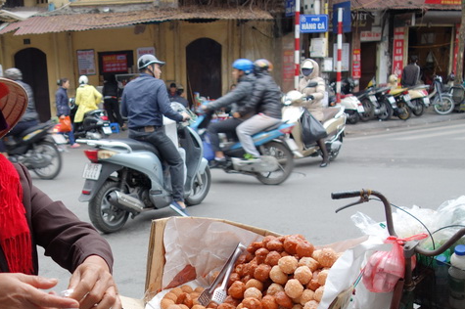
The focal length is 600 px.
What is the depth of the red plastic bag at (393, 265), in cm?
221.3
